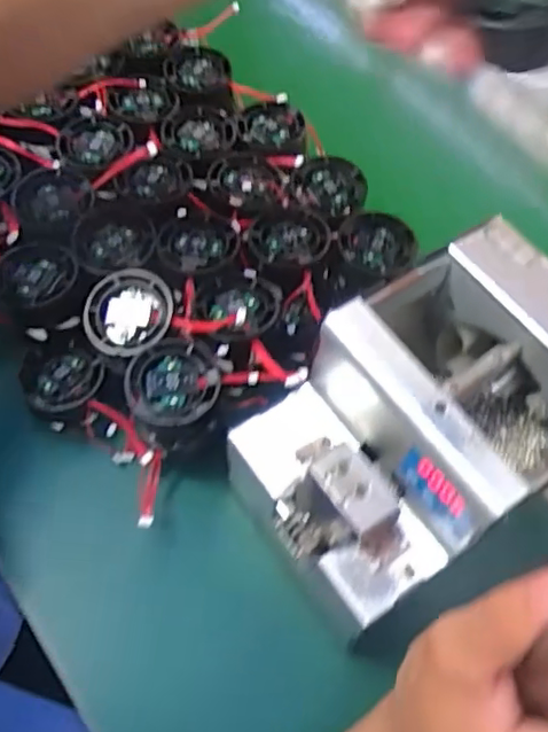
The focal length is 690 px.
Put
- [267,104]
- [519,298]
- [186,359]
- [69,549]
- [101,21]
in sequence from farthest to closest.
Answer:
[267,104] → [69,549] → [186,359] → [519,298] → [101,21]

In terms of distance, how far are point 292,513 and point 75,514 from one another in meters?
0.171

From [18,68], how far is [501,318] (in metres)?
0.271

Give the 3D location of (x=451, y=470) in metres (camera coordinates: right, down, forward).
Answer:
(0.079, 0.047, 0.310)

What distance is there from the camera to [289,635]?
411mm

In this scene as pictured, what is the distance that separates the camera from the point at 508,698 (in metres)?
0.248

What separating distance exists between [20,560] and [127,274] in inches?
7.96

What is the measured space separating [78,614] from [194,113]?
352 mm

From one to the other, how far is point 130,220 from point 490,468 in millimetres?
273

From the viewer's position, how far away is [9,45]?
32.9 cm

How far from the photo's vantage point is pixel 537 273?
0.358 meters

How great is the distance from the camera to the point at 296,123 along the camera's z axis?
50.4cm

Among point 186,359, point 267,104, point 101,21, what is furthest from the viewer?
point 267,104

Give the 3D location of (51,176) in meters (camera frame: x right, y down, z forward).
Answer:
(-0.148, -0.126, 0.457)

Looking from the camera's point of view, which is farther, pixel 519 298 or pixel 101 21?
pixel 519 298

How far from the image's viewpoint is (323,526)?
348 millimetres

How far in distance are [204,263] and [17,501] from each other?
201 millimetres

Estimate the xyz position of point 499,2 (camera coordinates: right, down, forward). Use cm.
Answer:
(7.6, -12.3, 23.5)

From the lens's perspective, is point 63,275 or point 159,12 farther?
point 63,275

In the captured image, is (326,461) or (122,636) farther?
(122,636)

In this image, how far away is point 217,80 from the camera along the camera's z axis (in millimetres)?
520

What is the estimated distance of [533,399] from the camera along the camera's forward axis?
375 mm

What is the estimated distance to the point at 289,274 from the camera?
1.456 ft
